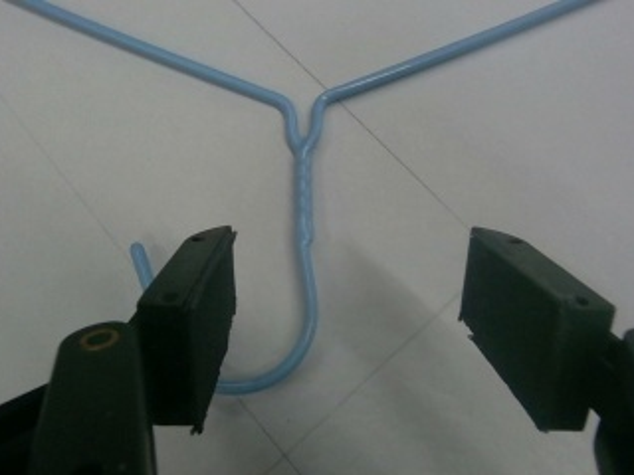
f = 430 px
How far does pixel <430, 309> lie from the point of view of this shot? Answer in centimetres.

13.9 centimetres.

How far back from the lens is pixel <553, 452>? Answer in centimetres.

12.9 centimetres.

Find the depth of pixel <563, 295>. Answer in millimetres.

70 millimetres.

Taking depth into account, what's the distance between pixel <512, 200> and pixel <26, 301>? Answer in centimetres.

16.5 centimetres.

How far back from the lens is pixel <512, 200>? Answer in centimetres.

14.7 centimetres.

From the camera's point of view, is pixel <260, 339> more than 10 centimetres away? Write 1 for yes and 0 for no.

1

